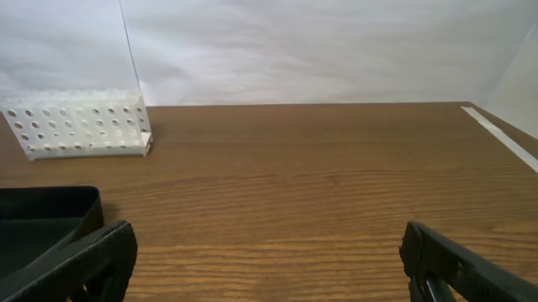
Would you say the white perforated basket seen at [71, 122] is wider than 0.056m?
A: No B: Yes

B

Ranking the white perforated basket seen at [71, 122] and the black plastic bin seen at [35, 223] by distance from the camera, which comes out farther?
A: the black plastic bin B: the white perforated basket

B

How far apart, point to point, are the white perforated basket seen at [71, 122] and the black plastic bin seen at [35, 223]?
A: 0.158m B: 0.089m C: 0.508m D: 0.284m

A

